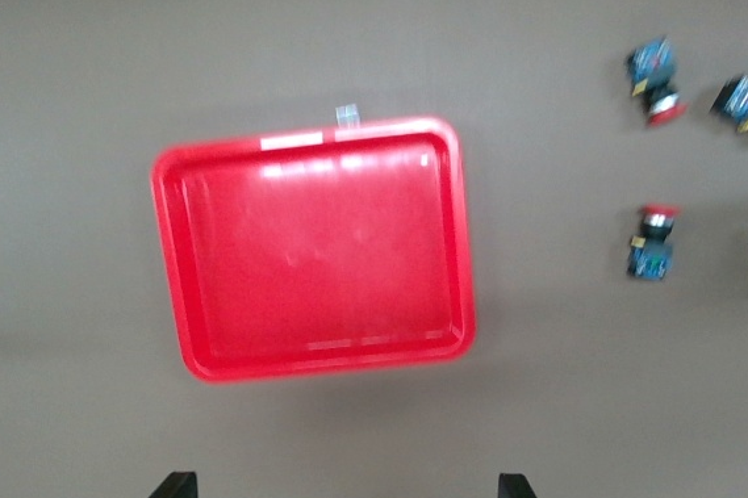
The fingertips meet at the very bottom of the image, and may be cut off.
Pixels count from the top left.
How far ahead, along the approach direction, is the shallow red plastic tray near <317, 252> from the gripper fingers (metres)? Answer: 0.422 metres.
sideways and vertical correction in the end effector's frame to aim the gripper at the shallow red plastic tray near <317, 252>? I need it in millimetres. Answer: Left by 63 millimetres; up by 70 millimetres.
